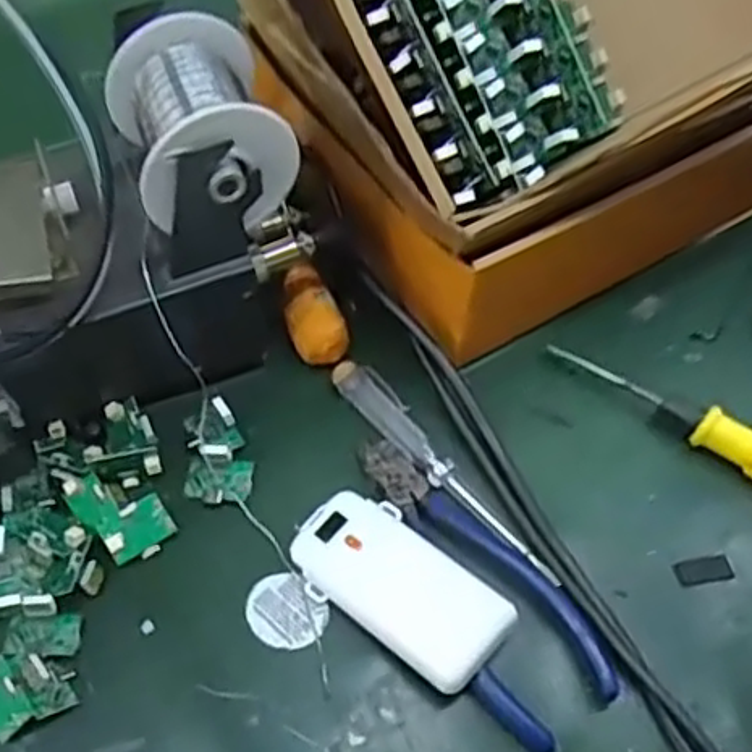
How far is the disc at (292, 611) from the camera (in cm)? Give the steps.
Edges: (244, 611), (329, 612)
Actual size ≈ 3.6 cm
Size in pixels = √((329 − 244)² + (612 − 611)²) = 85 px
Focal length ≈ 930 px
Depth = focal length × actual size / size in pixels = 930 × 3.6 / 85 = 39.4 cm
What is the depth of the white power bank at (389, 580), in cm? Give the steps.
Edges: (312, 513), (490, 659)
Actual size ≈ 9.6 cm
Size in pixels = √((490 − 312)² + (659 − 513)²) = 230 px
Depth = focal length × actual size / size in pixels = 930 × 9.6 / 230 = 38.8 cm
